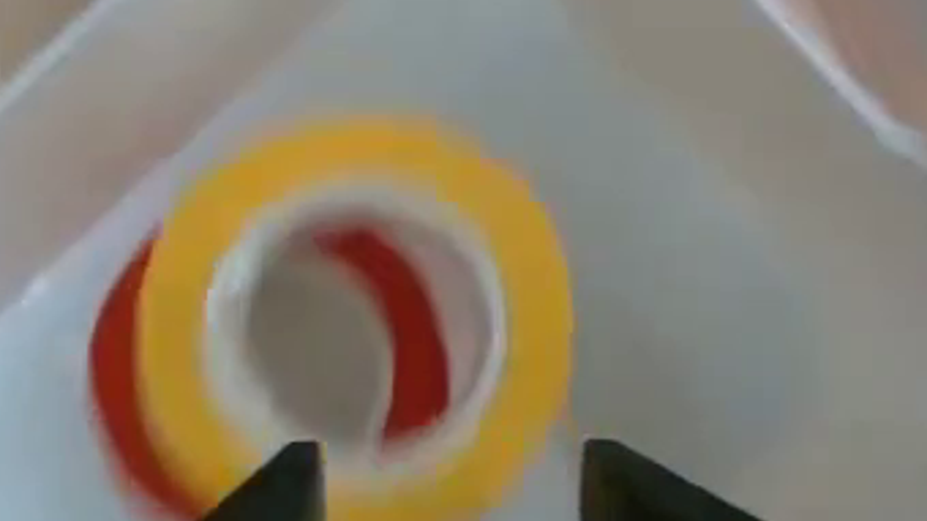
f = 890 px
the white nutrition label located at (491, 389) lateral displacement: not found
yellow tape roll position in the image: (350, 320)
